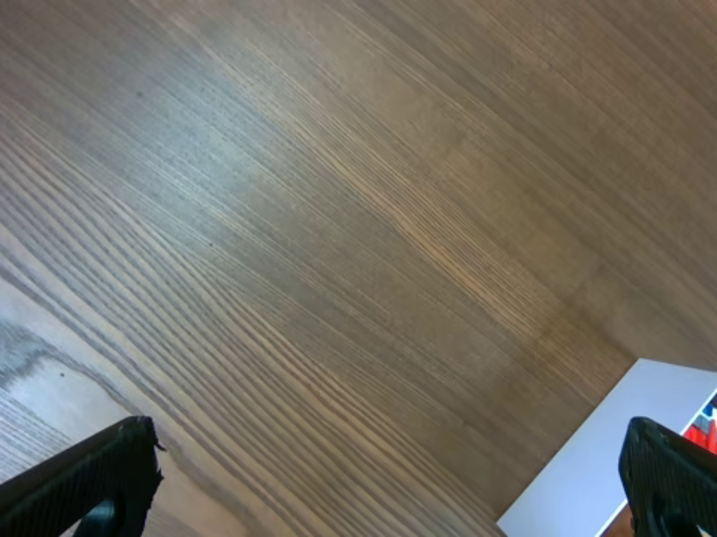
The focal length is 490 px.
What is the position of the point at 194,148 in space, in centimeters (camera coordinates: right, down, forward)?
(-12.3, -9.1, 37.6)

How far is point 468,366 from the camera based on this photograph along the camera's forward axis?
0.392 m

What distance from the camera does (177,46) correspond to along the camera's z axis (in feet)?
1.244

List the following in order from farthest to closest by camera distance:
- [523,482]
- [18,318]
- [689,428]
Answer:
1. [523,482]
2. [18,318]
3. [689,428]

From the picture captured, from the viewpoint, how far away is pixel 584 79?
41.9 cm

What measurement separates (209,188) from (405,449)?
25.3 cm

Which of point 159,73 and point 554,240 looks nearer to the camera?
point 159,73

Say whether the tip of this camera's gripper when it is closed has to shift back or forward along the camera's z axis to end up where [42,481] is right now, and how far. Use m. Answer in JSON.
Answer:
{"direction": "back", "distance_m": 0.025}

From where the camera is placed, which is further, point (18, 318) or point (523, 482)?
point (523, 482)

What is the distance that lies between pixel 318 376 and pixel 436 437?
0.107 meters

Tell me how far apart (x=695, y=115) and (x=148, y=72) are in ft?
1.562

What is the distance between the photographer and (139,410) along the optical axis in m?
0.362

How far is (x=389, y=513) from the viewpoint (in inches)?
14.89

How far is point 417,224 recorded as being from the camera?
393 mm

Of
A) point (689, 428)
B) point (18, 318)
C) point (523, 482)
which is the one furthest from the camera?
point (523, 482)

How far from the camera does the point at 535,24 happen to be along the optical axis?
416 mm

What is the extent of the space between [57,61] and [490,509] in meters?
0.480

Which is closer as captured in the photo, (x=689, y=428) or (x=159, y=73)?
(x=689, y=428)

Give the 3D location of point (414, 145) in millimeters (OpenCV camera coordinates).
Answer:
(46, -101, 397)

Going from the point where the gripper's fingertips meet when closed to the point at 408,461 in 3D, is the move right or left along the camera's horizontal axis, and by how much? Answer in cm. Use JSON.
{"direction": "right", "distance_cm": 3.4}

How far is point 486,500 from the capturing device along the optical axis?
387 millimetres

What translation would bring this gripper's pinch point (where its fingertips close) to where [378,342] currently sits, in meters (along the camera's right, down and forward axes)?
(0.011, 0.024, 0.289)

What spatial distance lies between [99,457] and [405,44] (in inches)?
15.60

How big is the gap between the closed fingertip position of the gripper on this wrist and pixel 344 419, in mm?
296

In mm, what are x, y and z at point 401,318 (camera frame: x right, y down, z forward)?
(35, 40, 387)

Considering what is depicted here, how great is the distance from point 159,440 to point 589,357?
0.350m

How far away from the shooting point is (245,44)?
0.386 metres
